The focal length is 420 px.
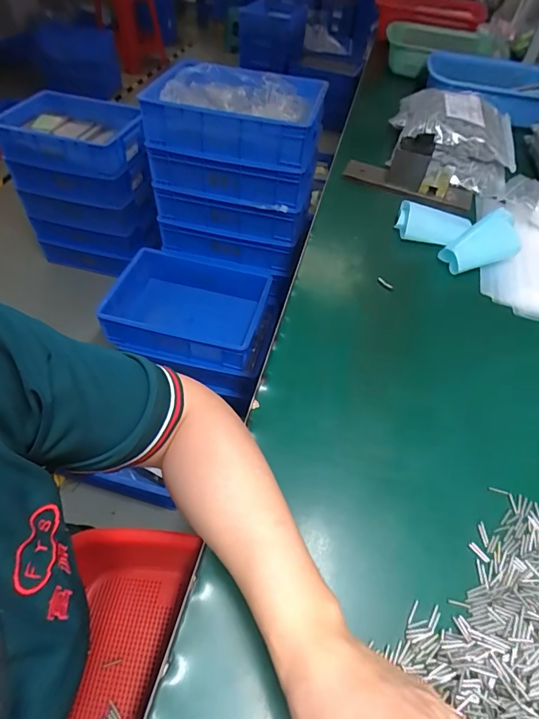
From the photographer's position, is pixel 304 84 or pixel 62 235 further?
pixel 62 235

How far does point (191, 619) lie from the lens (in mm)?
293

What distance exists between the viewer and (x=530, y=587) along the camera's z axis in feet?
1.05

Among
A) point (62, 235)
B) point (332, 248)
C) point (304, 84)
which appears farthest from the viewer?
point (62, 235)

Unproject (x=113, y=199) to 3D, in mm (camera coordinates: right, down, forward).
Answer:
(-527, -537, 1400)

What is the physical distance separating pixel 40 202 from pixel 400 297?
1314 mm

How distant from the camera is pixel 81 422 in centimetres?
27.2

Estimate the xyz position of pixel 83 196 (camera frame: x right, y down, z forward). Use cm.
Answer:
(-60.7, -53.3, 135.9)

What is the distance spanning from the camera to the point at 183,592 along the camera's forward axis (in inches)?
16.21

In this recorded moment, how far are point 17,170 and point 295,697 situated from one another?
155.8cm

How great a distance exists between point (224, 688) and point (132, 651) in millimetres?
159

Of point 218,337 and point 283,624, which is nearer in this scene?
point 283,624

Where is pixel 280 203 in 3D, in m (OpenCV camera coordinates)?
(0.028, -0.394, 1.051)

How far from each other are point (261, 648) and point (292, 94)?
1174 millimetres

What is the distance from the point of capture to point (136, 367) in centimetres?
32.2

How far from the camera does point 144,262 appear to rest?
1.27 m

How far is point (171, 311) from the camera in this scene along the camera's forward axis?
1322 millimetres

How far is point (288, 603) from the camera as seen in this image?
248 millimetres

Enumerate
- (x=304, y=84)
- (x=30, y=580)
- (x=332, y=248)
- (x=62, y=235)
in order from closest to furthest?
(x=30, y=580), (x=332, y=248), (x=304, y=84), (x=62, y=235)

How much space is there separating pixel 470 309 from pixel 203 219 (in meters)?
0.80

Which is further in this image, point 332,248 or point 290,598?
point 332,248

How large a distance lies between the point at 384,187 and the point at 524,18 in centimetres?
87.5

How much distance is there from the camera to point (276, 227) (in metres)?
1.11
